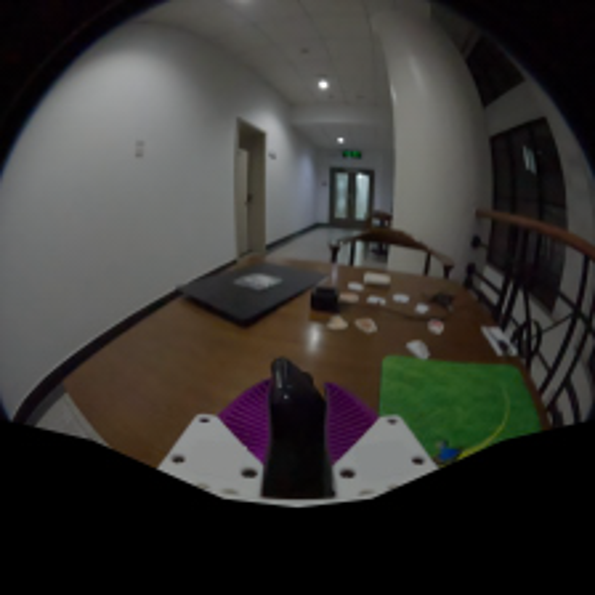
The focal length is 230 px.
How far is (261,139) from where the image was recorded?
3080mm

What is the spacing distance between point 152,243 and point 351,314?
1.886m

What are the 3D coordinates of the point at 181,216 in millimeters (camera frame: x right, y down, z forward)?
(-1110, -769, 1936)

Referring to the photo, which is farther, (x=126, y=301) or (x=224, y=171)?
(x=224, y=171)

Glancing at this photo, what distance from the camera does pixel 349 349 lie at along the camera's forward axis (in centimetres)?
32.2

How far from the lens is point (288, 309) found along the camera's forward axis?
1.424 ft

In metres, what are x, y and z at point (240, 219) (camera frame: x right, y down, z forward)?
(-0.893, -1.204, 3.399)

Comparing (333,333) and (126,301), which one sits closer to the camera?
(333,333)

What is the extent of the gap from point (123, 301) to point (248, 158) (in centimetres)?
300.2

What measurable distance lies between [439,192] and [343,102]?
12.416 ft

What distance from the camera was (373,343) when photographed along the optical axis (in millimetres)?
332

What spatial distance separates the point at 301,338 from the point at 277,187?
4.161 meters

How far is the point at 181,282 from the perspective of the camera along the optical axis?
2.131m

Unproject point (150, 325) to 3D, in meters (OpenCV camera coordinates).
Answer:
(-0.264, 0.051, 0.352)

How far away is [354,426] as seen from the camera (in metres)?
0.096

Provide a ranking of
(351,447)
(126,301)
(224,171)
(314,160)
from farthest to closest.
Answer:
(314,160) > (224,171) > (126,301) > (351,447)

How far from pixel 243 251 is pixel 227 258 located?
795 millimetres

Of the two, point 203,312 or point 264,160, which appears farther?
point 264,160

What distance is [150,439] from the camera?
0.514ft

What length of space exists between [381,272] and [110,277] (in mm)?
1742

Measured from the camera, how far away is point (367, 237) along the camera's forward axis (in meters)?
1.311

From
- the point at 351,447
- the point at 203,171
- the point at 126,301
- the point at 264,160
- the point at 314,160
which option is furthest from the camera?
the point at 314,160

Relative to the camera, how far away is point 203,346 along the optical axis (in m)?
0.312
